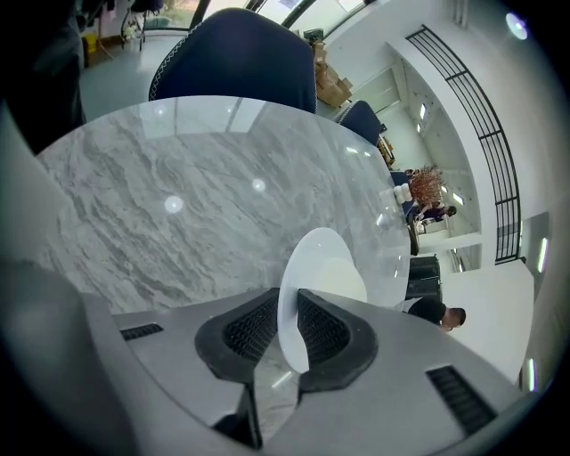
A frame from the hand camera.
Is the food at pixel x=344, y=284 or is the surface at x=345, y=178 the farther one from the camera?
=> I think the surface at x=345, y=178.
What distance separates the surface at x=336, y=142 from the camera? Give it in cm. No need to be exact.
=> The depth is 27 centimeters.
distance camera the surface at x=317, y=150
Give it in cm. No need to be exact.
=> About 21 centimeters.
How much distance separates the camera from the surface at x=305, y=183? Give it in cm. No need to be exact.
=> Close to 17 centimeters.
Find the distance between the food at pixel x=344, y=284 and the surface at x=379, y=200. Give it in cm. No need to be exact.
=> approx 34 centimeters
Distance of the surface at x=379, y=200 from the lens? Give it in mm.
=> Estimated at 365 millimeters.
